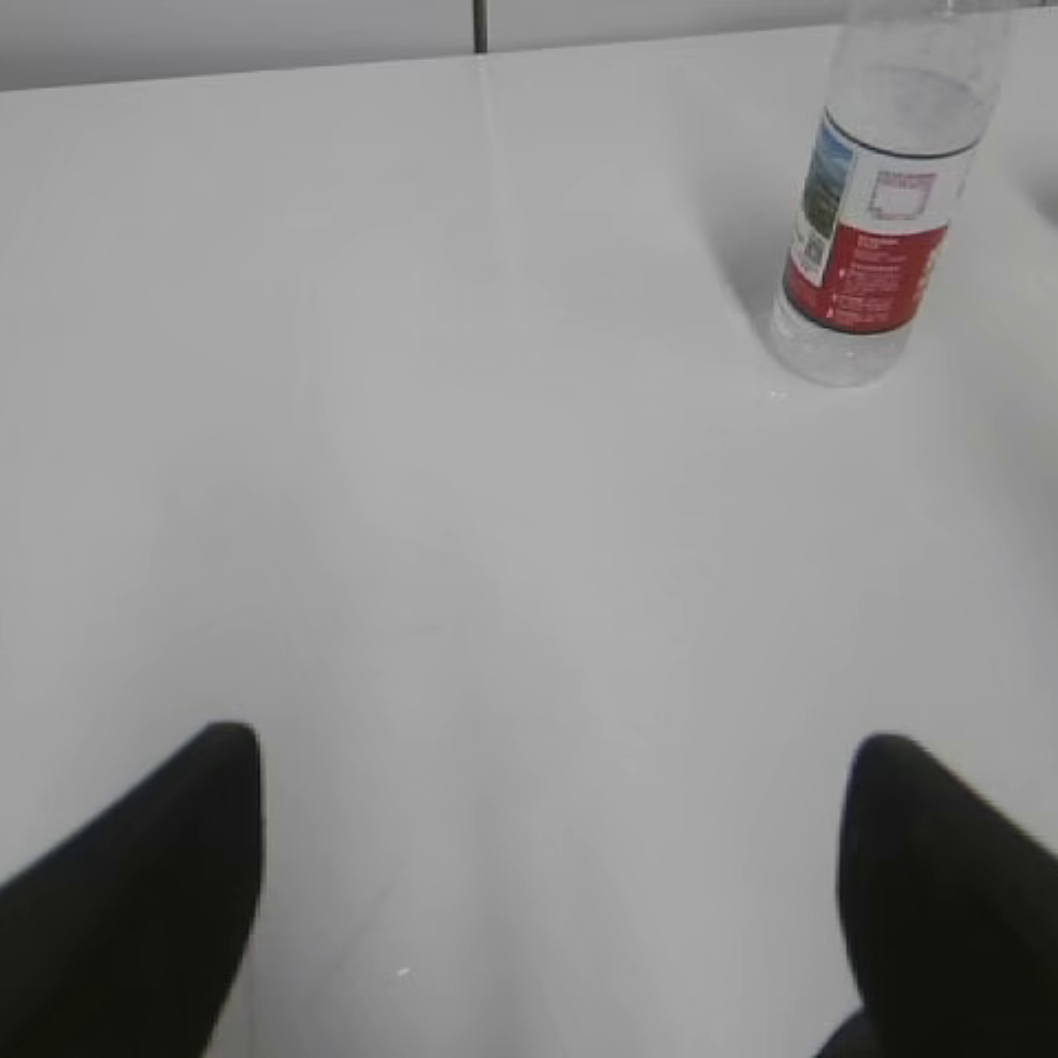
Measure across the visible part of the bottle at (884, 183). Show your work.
True size ≈ 5.9 cm
Edges: (813, 167), (956, 201)
Size in the image = √((956 − 813)² + (201 − 167)²) = 147 px
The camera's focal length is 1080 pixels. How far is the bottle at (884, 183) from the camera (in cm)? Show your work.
Depth = focal length × true size / size in the image = 1080 × 5.9 / 147 = 43.3 cm
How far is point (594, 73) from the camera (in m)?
0.693
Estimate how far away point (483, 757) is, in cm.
36.9
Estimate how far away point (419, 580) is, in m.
0.419
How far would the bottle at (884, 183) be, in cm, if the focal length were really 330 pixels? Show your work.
Depth = focal length × true size / size in the image = 330 × 5.9 / 147 = 13.2 cm
